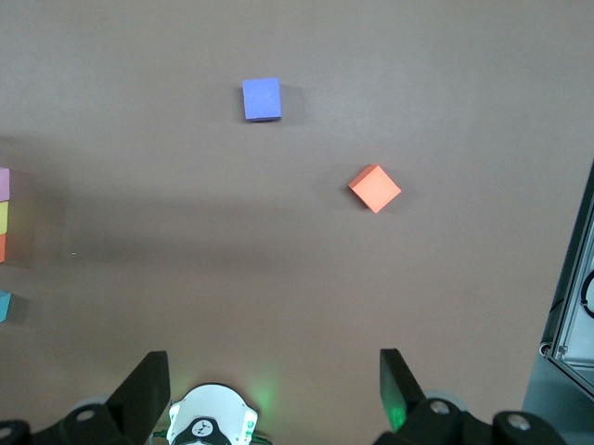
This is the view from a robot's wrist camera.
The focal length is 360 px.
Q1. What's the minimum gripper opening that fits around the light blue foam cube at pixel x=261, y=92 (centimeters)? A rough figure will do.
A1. roughly 6cm

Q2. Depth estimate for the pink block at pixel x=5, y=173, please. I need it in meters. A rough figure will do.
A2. roughly 0.65m

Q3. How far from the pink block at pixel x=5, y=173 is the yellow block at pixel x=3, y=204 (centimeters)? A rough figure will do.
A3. roughly 6cm

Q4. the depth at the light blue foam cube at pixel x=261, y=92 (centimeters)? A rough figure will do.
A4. roughly 58cm

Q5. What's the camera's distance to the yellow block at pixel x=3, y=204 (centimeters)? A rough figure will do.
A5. roughly 66cm

